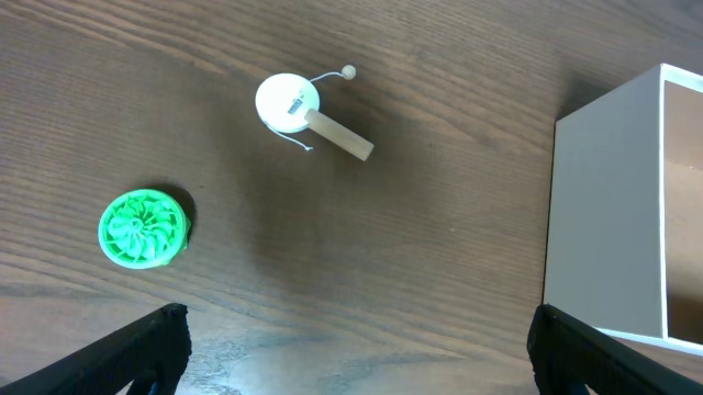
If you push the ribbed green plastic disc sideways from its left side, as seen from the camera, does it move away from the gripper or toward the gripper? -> Toward the gripper
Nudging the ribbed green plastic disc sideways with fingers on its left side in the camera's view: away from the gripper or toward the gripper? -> Toward the gripper
